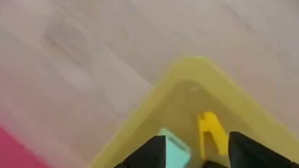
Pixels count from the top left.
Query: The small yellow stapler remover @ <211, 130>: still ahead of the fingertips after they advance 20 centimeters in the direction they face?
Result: No
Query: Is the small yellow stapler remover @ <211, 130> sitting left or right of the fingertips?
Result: The answer is right.
